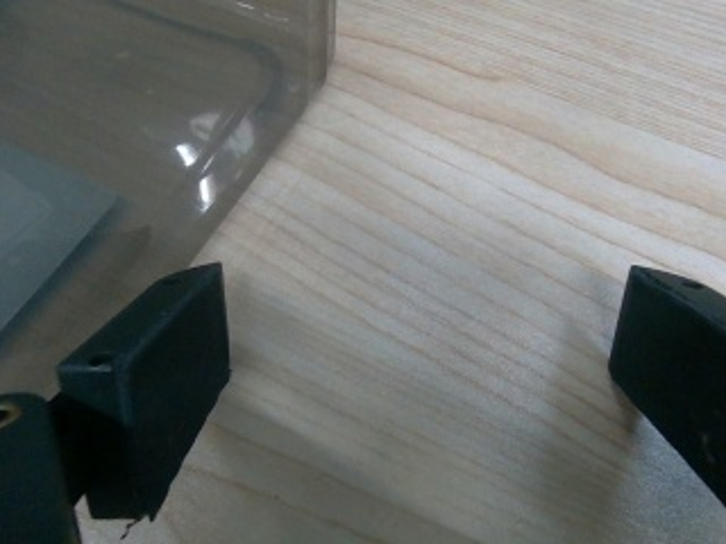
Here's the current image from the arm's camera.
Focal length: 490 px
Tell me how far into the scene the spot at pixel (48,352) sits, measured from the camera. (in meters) ~0.10 meters
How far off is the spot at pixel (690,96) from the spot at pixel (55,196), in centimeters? ~17 centimeters
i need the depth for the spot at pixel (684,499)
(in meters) ~0.09 meters
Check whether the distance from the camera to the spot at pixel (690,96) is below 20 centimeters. yes
